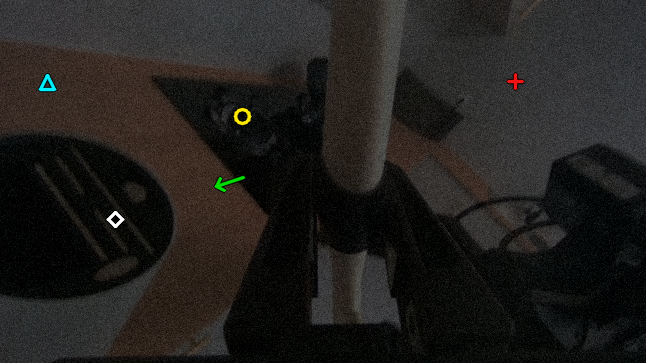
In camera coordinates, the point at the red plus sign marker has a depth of 152.7 cm.
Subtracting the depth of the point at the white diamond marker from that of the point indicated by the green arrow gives 37.8 cm.
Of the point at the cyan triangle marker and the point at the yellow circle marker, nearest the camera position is the point at the cyan triangle marker.
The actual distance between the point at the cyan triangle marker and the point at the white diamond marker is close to 45.3 cm.
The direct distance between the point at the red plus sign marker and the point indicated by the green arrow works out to 152.0 cm.
